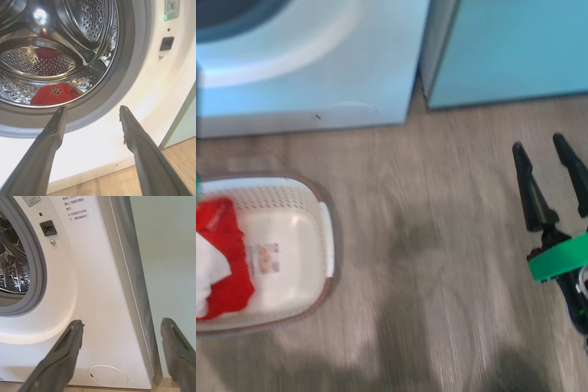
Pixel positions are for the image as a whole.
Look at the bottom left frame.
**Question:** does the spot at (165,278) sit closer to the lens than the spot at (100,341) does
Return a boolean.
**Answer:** true

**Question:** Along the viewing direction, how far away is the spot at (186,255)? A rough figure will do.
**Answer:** 11 inches

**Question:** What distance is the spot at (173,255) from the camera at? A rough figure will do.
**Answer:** 11 inches

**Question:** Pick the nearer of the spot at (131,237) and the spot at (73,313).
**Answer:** the spot at (131,237)

